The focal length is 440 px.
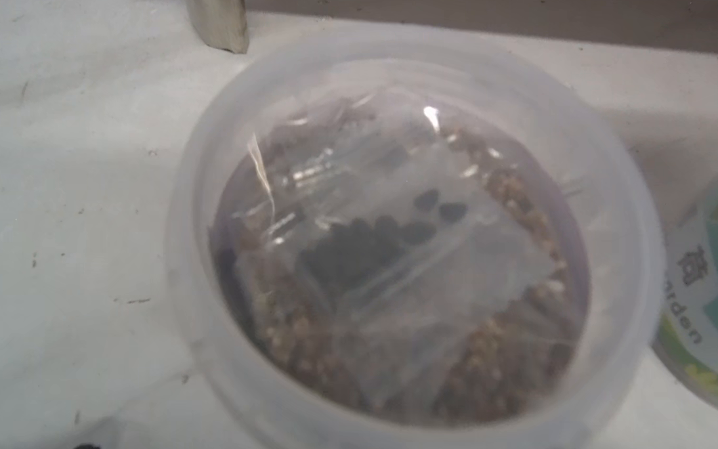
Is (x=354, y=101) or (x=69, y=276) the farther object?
(x=69, y=276)

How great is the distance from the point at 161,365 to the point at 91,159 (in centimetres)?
7.2

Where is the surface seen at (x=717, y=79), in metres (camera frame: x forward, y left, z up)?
(0.185, -0.140, 0.053)

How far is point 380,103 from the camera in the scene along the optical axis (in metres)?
0.078

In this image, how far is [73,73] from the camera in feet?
0.520

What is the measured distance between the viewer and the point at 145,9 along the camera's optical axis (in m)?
0.180

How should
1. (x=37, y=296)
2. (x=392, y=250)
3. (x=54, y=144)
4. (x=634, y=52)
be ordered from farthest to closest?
(x=634, y=52) → (x=54, y=144) → (x=37, y=296) → (x=392, y=250)

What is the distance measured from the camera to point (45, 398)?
0.336ft

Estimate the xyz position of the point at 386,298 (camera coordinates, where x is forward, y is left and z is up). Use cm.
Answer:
(6.1, -0.4, -0.9)

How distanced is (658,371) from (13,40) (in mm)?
242

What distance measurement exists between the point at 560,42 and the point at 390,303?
167mm

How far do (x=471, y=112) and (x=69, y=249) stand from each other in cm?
11.5

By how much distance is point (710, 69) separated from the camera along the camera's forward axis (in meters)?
0.187

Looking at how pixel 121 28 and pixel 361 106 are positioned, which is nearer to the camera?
pixel 361 106

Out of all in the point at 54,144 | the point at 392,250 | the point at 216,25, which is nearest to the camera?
the point at 392,250

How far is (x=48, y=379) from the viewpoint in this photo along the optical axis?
10.5cm

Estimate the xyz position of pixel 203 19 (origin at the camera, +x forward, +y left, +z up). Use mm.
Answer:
(162, 59, 72)

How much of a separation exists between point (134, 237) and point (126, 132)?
0.041 m

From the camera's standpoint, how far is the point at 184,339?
4.47 inches

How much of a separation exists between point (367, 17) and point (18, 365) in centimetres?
16.5

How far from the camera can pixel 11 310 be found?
0.112 metres

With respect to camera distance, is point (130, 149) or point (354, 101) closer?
point (354, 101)

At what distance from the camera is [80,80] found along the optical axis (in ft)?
0.514
